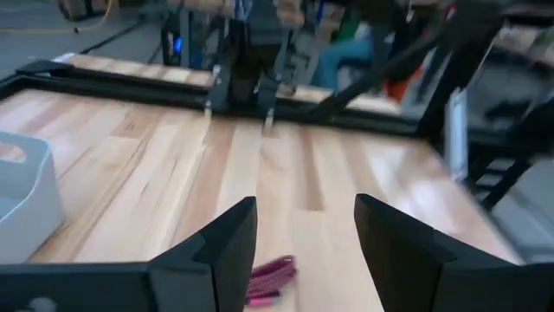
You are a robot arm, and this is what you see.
shift to point the fingers at the white bin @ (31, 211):
8.6 in left, then 2.6 in down
fingertip plane to the white bin:
4.1 in
